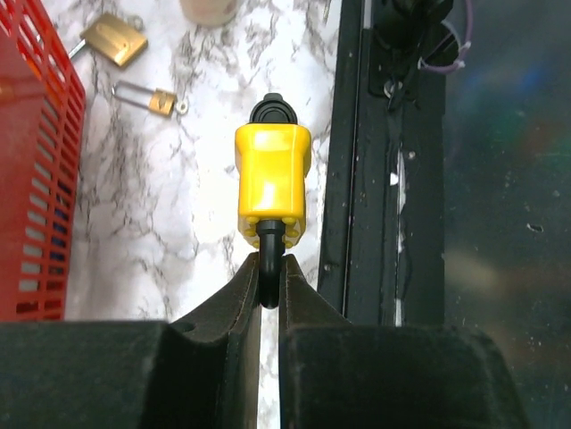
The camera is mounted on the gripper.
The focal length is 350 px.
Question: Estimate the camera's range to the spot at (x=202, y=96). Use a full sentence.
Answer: The spot at (x=202, y=96) appears at a camera distance of 45.3 cm.

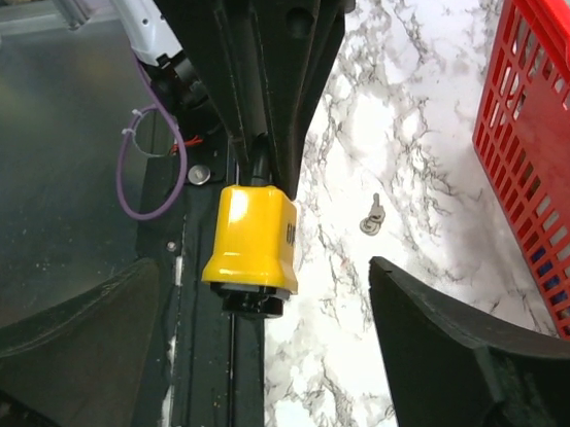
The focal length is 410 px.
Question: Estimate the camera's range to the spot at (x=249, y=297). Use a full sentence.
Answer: The spot at (x=249, y=297) appears at a camera distance of 13.2 cm.

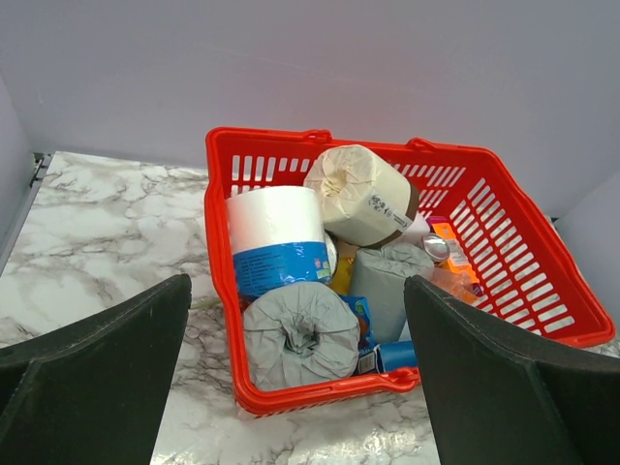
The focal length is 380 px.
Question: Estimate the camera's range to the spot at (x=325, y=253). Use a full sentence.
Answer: The spot at (x=325, y=253) appears at a camera distance of 41.6 cm.

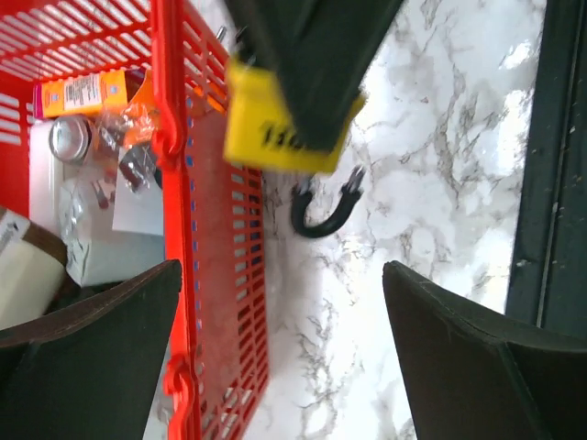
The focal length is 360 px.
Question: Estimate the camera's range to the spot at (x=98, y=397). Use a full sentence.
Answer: The spot at (x=98, y=397) appears at a camera distance of 9.0 cm.

